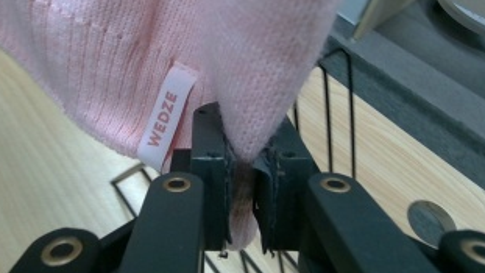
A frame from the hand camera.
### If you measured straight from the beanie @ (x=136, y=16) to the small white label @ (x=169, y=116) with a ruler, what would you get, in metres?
0.039 metres

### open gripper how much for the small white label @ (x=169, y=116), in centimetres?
1.2 centimetres

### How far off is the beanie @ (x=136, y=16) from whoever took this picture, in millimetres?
124 millimetres

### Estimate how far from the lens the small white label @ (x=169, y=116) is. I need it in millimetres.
131 millimetres

